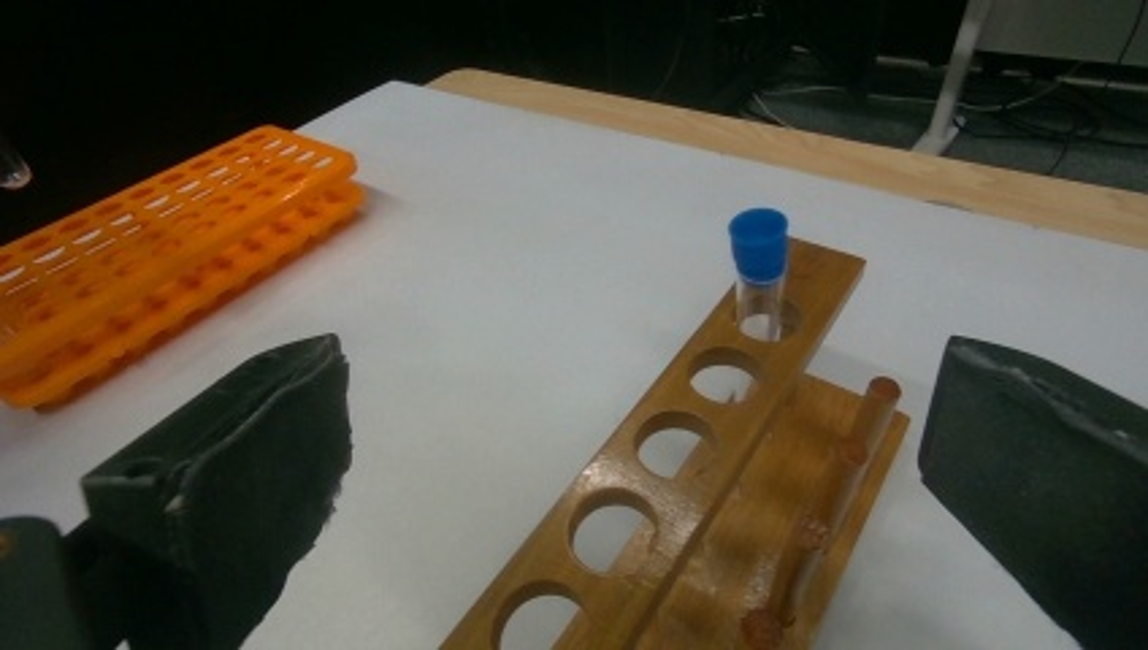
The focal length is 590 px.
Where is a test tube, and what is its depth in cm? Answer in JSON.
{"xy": [759, 226], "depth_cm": 16.5}
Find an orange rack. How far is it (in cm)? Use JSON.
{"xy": [112, 277], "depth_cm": 33.4}
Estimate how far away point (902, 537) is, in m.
0.221
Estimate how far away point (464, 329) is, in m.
0.337
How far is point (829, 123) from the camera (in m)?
1.721
